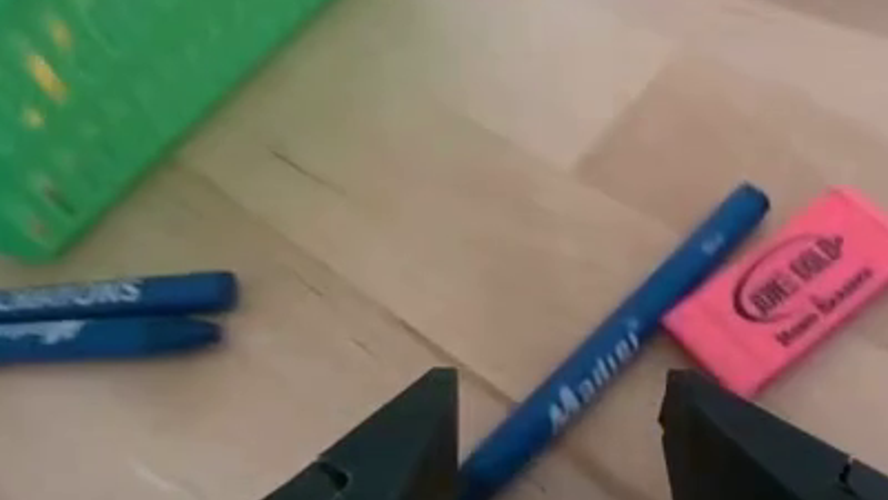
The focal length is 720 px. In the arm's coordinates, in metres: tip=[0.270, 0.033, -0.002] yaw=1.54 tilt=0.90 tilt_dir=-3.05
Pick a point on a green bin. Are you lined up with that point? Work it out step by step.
Green bin: pixel (87, 23)
Going straight down, the gripper lands at: (583, 435)
Error right in the image ≈ -0.086 m
Error up in the image ≈ 0.068 m
Image right, in the arm's axes = (cos(yaw), sin(yaw)) = (cos(1.54), sin(1.54)) = (0.031, 1.000)
Image up, in the arm's axes = (-sin(yaw), cos(yaw)) = (-1.000, 0.031)
Move = error right * image right + error up * image up = -0.086 * (0.031, 1.000) + 0.068 * (-1.000, 0.031) = (-0.071, -0.084) m
New position = tip + move = (0.270, 0.033) + (-0.071, -0.084) = (0.199, -0.051) m
Length of the move = sqrt((-0.071)^2 + (-0.084)^2) = 0.110 m
Lined up (within 0.02 m)? 0.110 >= 0.02, so no
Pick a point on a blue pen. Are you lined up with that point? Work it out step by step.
Blue pen: pixel (607, 352)
Going straight down, the gripper lands at: (583, 435)
Error right in the image ≈ 0.006 m
Error up in the image ≈ 0.012 m
Image right, in the arm's axes = (cos(yaw), sin(yaw)) = (cos(1.54), sin(1.54)) = (0.031, 1.000)
Image up, in the arm's axes = (-sin(yaw), cos(yaw)) = (-1.000, 0.031)
Move = error right * image right + error up * image up = 0.006 * (0.031, 1.000) + 0.012 * (-1.000, 0.031) = (-0.012, 0.006) m
New position = tip + move = (0.270, 0.033) + (-0.012, 0.006) = (0.258, 0.039) m
Length of the move = sqrt((-0.012)^2 + 0.006^2) = 0.013 m
Lined up (within 0.02 m)? 0.013 < 0.02, so yes
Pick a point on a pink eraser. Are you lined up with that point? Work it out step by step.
Pink eraser: pixel (798, 285)
Going straight down, the gripper lands at: (583, 435)
Error right in the image ≈ 0.040 m
Error up in the image ≈ 0.022 m
Image right, in the arm's axes = (cos(yaw), sin(yaw)) = (cos(1.54), sin(1.54)) = (0.031, 1.000)
Image up, in the arm's axes = (-sin(yaw), cos(yaw)) = (-1.000, 0.031)
Move = error right * image right + error up * image up = 0.040 * (0.031, 1.000) + 0.022 * (-1.000, 0.031) = (-0.021, 0.041) m
New position = tip + move = (0.270, 0.033) + (-0.021, 0.041) = (0.249, 0.074) m
Length of the move = sqrt((-0.021)^2 + 0.041^2) = 0.046 m
Lined up (within 0.02 m)? 0.046 >= 0.02, so no
